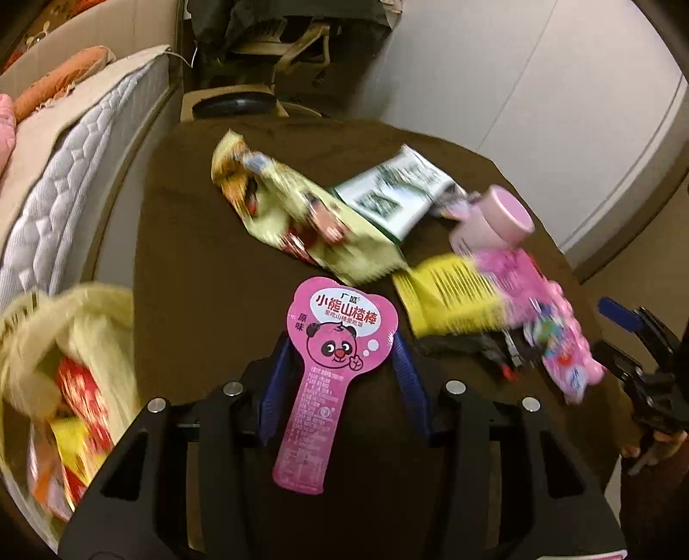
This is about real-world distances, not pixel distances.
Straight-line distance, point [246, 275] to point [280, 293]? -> 2.4 cm
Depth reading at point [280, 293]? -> 15.4 cm
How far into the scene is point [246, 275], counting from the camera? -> 15.3 cm
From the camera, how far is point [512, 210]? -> 17.7 cm
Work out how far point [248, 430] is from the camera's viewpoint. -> 6.3 cm
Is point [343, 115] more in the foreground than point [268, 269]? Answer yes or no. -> no
